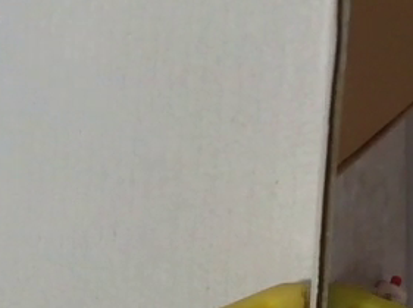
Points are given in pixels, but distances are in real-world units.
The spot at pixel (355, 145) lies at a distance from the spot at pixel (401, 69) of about seven centimetres.
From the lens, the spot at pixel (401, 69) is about thirty-five centimetres away.
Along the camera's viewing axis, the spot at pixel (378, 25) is thirty-one centimetres out.
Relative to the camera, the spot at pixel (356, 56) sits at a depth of twenty-nine centimetres.
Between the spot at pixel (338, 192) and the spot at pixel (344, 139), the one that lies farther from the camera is the spot at pixel (338, 192).
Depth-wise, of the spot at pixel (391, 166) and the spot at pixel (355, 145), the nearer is the spot at pixel (355, 145).
